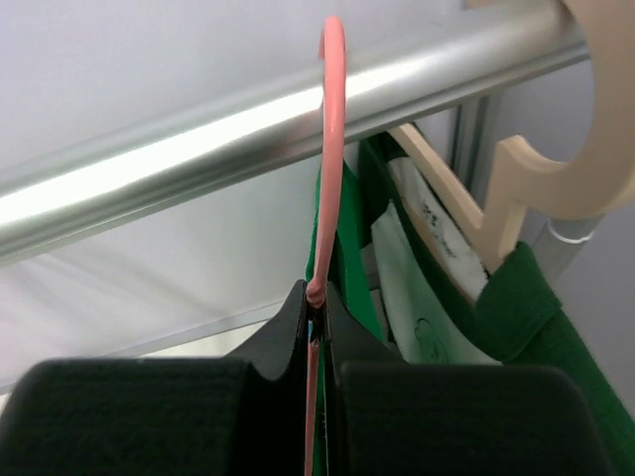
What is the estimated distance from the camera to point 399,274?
1.178ft

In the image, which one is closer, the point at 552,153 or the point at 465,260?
the point at 465,260

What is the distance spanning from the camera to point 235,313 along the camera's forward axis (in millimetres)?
612

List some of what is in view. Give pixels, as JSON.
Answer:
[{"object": "pink wire hanger", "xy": [332, 149]}, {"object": "metal rail", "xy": [228, 129]}]

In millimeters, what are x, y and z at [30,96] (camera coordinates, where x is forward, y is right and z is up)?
(268, -204, 101)

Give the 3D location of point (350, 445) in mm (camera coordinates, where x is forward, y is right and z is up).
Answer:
(31, 2, -17)

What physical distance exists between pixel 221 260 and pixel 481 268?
356mm

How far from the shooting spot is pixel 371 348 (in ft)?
0.278

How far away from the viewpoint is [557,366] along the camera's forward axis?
0.140 m

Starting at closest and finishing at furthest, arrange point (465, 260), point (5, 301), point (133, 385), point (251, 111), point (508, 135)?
point (133, 385), point (251, 111), point (465, 260), point (508, 135), point (5, 301)

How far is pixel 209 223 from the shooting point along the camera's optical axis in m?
0.428

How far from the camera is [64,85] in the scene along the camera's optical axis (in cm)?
26.8

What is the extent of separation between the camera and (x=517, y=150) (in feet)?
0.405

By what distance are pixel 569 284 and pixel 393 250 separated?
146 mm

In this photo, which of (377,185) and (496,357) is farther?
(377,185)

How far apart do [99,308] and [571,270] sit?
54.2cm

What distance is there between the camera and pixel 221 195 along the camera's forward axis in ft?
1.308

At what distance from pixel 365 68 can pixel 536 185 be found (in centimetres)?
6.5
